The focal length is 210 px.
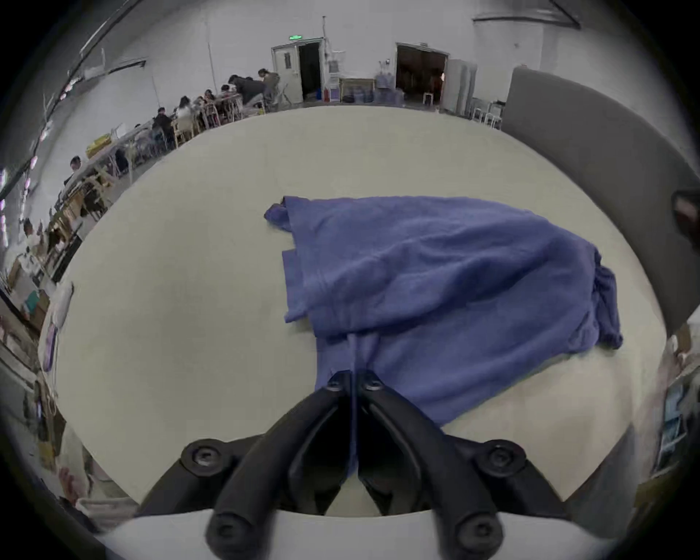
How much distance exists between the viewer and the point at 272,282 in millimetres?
195

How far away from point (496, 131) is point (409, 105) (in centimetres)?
580.1

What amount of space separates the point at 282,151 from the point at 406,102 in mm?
7248

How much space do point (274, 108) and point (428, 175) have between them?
5681mm

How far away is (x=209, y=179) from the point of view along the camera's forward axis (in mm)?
346

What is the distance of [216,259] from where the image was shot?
0.208 metres

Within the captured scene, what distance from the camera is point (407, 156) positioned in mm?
368

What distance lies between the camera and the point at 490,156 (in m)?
0.435

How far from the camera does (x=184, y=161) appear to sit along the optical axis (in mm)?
500

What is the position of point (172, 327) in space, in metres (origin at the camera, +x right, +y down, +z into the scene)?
(-0.192, 0.051, 0.167)

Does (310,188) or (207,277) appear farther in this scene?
(310,188)

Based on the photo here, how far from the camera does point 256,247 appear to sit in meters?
0.217

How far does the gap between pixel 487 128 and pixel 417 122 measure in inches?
24.01

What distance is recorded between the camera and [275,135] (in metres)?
0.508

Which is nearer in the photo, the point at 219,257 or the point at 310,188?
the point at 219,257

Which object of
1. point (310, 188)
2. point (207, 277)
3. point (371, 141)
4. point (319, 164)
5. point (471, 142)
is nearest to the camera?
point (207, 277)

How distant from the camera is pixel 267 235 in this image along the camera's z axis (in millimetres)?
228

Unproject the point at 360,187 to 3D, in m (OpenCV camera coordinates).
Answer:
(0.014, -0.136, 0.284)

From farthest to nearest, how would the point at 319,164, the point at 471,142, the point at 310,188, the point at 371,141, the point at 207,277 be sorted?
1. the point at 471,142
2. the point at 371,141
3. the point at 319,164
4. the point at 310,188
5. the point at 207,277

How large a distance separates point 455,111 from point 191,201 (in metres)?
7.024

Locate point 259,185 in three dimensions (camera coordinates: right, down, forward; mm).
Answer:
(-151, -158, 302)

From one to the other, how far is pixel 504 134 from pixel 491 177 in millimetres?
964

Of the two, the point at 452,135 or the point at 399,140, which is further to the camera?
the point at 452,135
